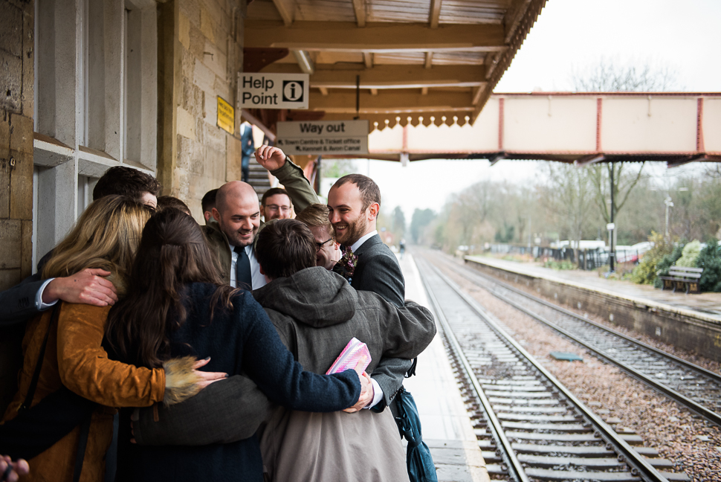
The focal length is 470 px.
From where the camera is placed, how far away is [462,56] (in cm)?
680

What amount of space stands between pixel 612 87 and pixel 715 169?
28.4ft

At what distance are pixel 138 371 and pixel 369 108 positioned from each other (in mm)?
7980

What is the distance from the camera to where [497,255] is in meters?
47.8

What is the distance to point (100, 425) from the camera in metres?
1.62

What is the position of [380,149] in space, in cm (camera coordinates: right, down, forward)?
(56, -251, 1280)

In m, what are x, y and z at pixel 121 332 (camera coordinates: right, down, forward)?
(-0.75, 0.29, 1.47)

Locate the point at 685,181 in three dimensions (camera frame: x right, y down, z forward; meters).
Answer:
(18.23, -3.35, 26.25)

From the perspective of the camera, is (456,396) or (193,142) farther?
(456,396)

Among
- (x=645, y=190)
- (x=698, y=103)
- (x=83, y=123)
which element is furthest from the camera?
(x=645, y=190)

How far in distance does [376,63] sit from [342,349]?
21.3ft

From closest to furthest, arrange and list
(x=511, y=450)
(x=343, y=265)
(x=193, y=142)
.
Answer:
(x=343, y=265) → (x=193, y=142) → (x=511, y=450)

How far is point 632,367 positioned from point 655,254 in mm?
11270

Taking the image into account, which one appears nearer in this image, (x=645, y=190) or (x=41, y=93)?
(x=41, y=93)

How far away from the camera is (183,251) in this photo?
150 cm

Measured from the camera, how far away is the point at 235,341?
1511 mm

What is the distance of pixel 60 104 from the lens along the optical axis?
2.42m

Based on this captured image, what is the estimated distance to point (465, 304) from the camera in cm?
1725

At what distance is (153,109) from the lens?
3355 millimetres

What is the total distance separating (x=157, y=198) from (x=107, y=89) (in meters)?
0.73

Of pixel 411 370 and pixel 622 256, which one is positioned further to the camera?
pixel 622 256

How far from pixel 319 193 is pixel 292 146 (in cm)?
713

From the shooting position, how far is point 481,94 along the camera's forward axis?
25.6 ft
